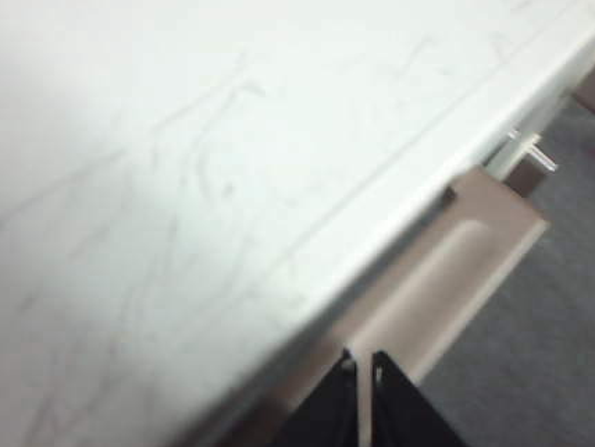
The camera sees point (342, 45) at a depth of 170 millimeters.
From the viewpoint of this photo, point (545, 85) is 177 millimeters away.
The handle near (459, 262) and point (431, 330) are 21 millimeters apart.
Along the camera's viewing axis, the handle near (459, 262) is 158 millimeters out.
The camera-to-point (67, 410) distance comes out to 120 millimeters.
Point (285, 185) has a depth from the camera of 148 millimeters.
